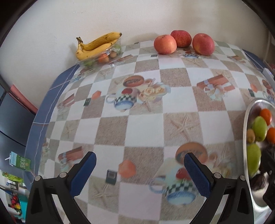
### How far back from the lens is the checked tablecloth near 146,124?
18.4 centimetres

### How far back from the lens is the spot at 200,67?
20.7 centimetres

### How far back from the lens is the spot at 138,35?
34.1 centimetres

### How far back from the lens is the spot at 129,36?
34.7 centimetres

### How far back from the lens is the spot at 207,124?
15.4 centimetres

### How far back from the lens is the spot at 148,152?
15.9 centimetres

